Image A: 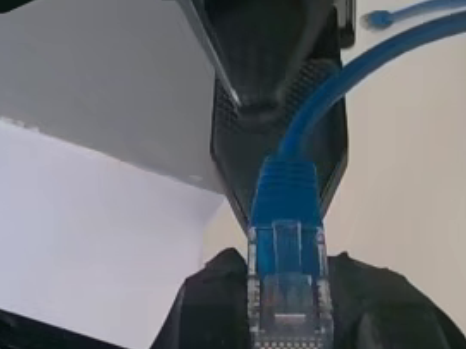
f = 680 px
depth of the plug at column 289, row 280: Roughly 8.6cm.
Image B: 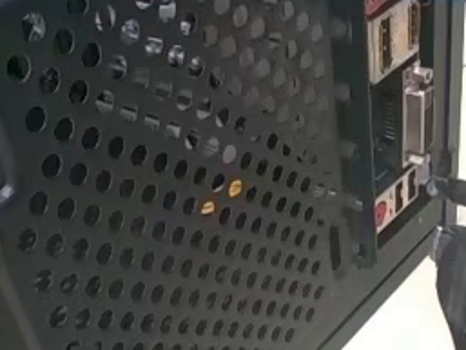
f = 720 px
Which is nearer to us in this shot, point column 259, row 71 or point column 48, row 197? Point column 48, row 197.
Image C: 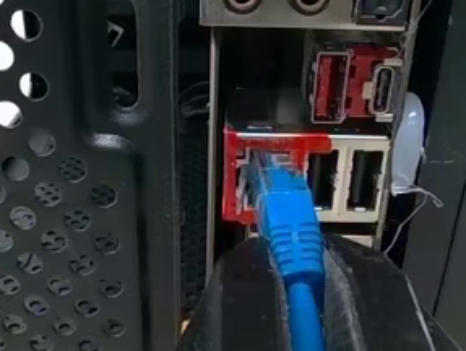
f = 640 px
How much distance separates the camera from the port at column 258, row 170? Roughly 11.8cm.
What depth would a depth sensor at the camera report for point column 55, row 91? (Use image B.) Roughly 12.7cm.
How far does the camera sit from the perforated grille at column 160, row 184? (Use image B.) Roughly 15.3cm.
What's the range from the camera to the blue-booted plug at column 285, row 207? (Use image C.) Roughly 10.2cm.
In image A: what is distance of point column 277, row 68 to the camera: Roughly 9.2cm.
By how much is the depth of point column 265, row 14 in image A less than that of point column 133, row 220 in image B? 5.7cm.
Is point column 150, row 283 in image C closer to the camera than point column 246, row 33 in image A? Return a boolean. False
